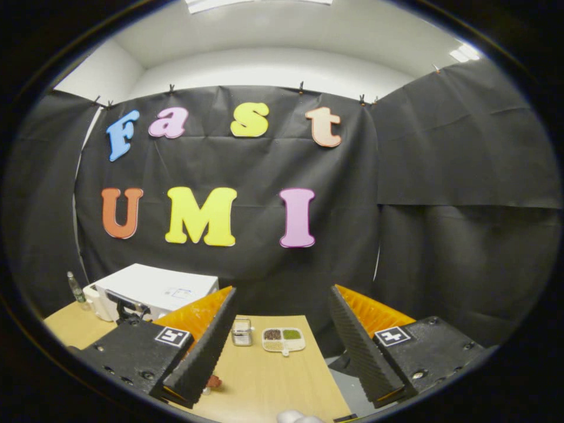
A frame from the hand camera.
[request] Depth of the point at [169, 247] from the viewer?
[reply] 31.6 in
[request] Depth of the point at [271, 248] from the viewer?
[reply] 34.1 in
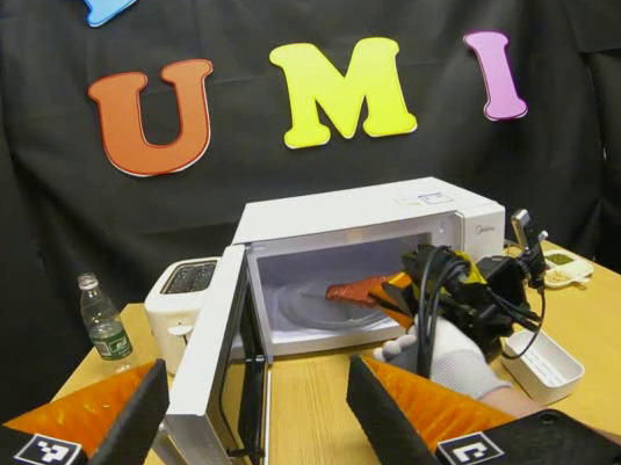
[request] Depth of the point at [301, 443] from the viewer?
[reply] 15.7 in
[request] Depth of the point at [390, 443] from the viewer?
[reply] 3.9 in
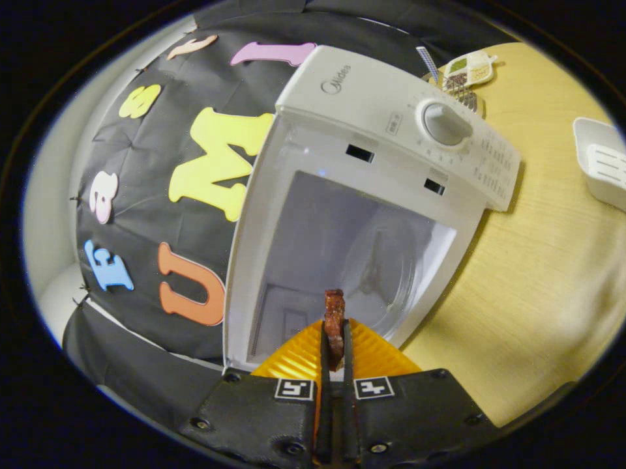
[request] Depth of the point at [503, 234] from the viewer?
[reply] 5.8 in
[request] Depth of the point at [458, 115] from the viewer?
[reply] 4.0 in
